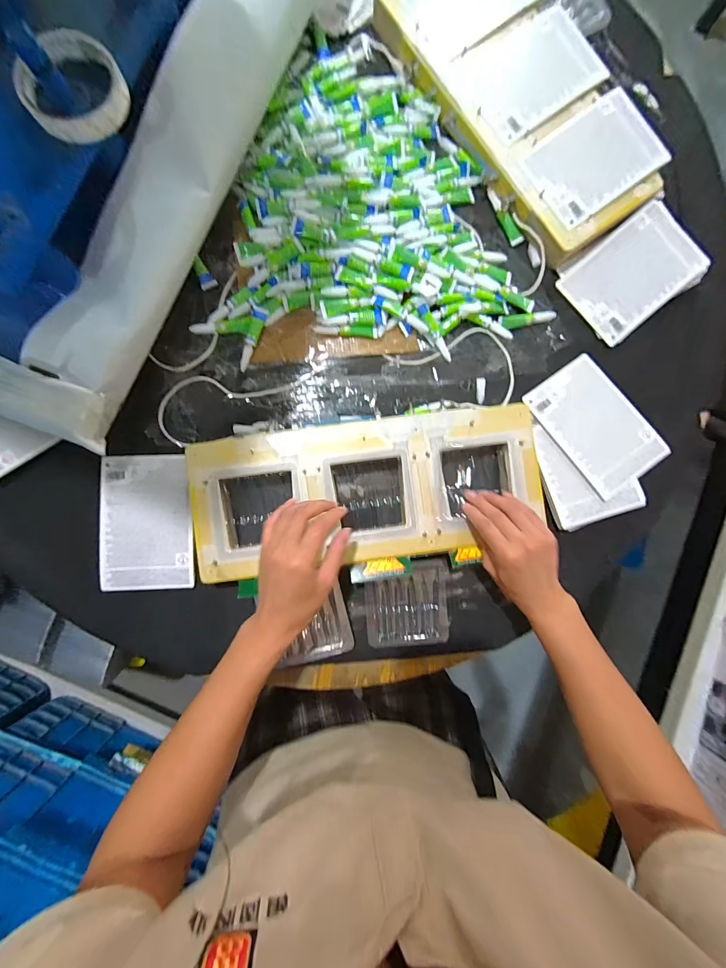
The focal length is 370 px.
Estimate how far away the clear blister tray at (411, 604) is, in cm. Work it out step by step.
Edge pixels: (415, 561), (414, 646)
True size ≈ 11.1 cm
Apparent size = sqrt((415 - 414)^2 + (646 - 561)^2) = 85 px
Distance = focal length * true size / apparent size = 370 * 11.1 / 85 = 48.3 cm
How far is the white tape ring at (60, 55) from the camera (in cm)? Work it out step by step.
Edge pixels: (13, 85), (128, 86)
True size ≈ 10.4 cm
Apparent size = sqrt((128 - 13)^2 + (86 - 85)^2) = 115 px
Distance = focal length * true size / apparent size = 370 * 10.4 / 115 = 33.5 cm
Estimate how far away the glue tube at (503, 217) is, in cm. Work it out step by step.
Edge pixels: (489, 186), (519, 245)
True size ≈ 9.0 cm
Apparent size = sqrt((519 - 489)^2 + (245 - 186)^2) = 66 px
Distance = focal length * true size / apparent size = 370 * 9.0 / 66 = 50.5 cm
